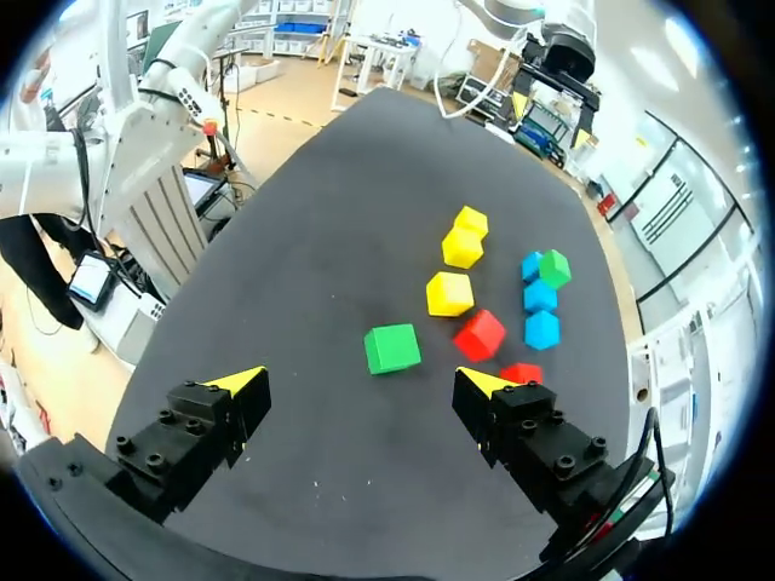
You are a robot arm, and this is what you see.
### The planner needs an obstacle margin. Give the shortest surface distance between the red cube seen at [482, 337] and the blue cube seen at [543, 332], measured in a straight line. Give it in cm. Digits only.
5.8

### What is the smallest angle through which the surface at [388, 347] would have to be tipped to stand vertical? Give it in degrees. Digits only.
89

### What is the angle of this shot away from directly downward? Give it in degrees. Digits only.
33

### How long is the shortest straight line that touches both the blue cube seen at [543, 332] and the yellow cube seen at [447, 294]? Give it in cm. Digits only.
9.1

